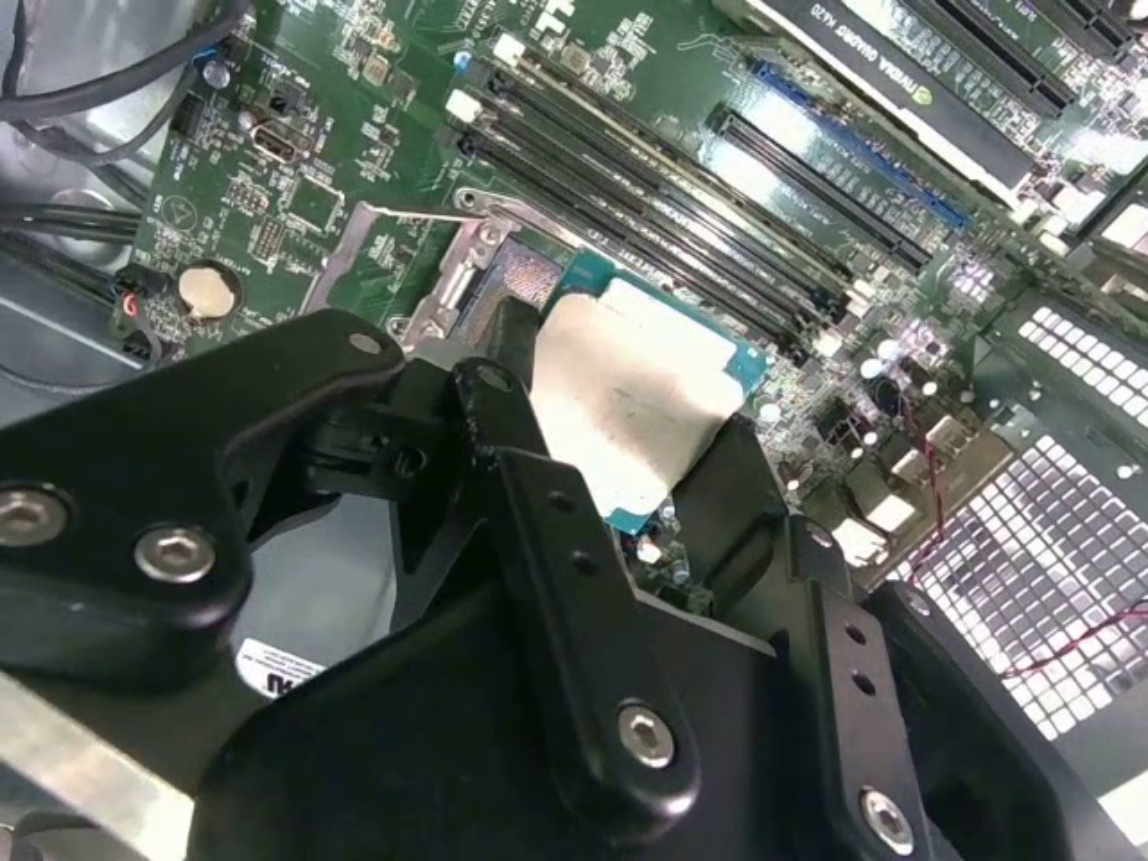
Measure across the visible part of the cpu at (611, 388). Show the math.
Real size ≈ 4.2 cm
Opposite edges: (536, 338), (703, 450)
Size in the image = √((703 − 536)² + (450 − 338)²) = 201 px
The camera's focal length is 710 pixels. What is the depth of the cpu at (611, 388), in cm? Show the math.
Distance = focal length × real size ÷ size in the image = 710 × 4.2 ÷ 201 = 14.8 cm
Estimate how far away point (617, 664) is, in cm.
6.7
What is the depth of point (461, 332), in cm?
26.9
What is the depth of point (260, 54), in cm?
22.5
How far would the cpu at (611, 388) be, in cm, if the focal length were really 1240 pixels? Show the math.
Distance = focal length × real size ÷ size in the image = 1240 × 4.2 ÷ 201 = 25.9 cm
